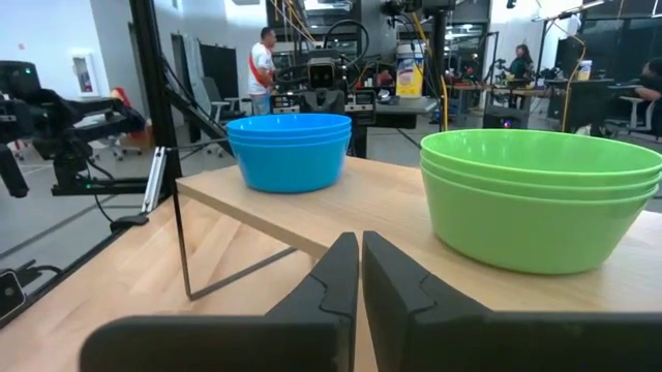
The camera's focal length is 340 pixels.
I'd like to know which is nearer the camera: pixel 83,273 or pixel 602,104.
Pixel 83,273 is closest.
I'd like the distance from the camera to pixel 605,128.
I'd estimate 169.3 inches.
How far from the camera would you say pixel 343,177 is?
The camera is 13.8 inches from pixel 343,177.
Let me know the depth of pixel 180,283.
Around 16.8 inches.
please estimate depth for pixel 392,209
It's about 10.6 inches away.
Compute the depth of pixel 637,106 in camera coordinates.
161.1 inches.
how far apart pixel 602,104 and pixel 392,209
Approximately 201.7 inches.
